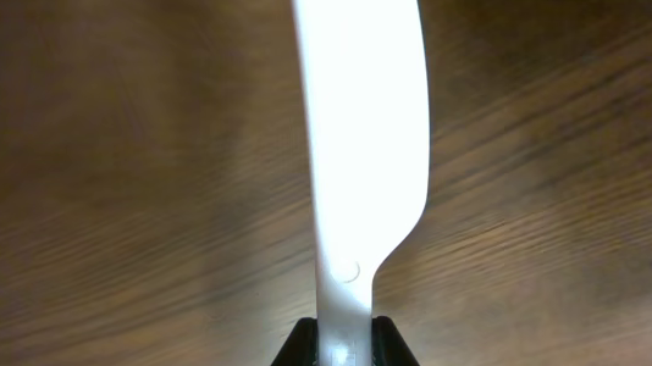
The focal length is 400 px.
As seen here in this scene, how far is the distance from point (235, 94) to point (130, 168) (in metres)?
0.053

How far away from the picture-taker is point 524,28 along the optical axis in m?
0.109

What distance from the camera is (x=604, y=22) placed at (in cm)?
10.4

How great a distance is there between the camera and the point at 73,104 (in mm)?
149

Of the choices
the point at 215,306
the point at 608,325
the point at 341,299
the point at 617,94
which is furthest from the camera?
the point at 215,306

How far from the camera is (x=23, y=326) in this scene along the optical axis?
19.7cm

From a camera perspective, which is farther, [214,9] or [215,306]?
[215,306]

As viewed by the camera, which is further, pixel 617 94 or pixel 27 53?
pixel 27 53

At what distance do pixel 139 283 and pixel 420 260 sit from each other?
0.390 ft

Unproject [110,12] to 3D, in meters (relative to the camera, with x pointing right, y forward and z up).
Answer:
(-0.070, 0.134, 0.055)

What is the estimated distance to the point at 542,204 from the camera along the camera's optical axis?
12.4 centimetres

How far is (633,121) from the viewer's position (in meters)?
0.110

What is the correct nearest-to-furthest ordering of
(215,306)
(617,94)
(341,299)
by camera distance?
(341,299), (617,94), (215,306)

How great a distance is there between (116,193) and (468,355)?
0.151 meters

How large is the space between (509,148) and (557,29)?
35mm

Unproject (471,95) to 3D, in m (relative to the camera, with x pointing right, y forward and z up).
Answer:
(0.044, 0.118, 0.026)

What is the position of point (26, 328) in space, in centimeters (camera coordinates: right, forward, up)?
(-14.6, 19.8, -7.1)

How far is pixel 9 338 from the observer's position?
0.666 feet

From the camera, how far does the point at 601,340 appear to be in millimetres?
134

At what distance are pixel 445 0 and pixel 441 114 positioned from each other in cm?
3.2

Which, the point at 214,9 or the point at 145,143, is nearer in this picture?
the point at 214,9

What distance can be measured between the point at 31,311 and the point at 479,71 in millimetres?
222

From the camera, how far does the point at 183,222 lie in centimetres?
15.6
